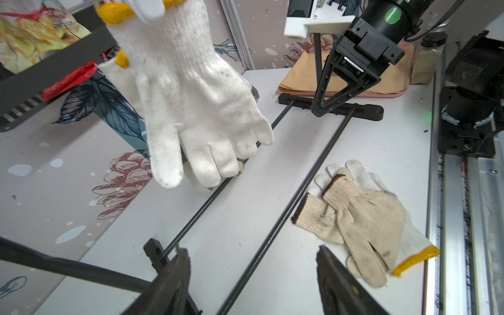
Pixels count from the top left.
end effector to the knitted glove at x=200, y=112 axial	158 millimeters
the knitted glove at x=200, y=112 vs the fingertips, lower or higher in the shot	higher
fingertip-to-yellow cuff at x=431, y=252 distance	324 millimeters
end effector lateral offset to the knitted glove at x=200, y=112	left: 63 millimeters
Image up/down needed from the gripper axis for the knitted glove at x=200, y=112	up
